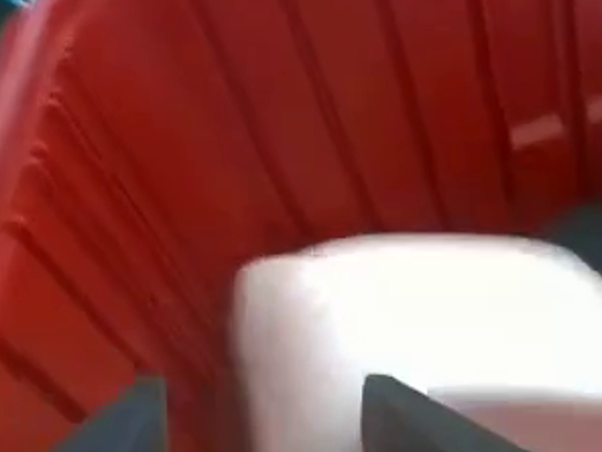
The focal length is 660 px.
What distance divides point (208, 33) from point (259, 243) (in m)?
0.093

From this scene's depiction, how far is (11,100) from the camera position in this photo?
0.189 metres

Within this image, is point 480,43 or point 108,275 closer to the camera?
point 108,275

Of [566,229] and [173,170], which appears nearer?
[173,170]

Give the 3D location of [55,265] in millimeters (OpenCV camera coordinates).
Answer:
(-66, 11, 171)

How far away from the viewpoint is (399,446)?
90 mm

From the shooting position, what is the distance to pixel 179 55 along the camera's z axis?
25.9 centimetres

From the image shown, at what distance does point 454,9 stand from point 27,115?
167 millimetres

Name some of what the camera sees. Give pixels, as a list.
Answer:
- pale slide (480,361)

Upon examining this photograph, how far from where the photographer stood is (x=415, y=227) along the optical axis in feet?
1.063

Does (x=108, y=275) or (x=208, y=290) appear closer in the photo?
(x=108, y=275)

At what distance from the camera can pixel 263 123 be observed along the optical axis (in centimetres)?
28.2

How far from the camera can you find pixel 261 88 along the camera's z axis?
275 millimetres

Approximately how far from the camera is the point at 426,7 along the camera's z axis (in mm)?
269

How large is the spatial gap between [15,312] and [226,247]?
142 mm

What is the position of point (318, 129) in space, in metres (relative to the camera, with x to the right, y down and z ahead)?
(0.006, -0.040, 0.288)

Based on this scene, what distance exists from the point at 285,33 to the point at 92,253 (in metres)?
0.122

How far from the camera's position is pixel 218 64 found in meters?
0.266
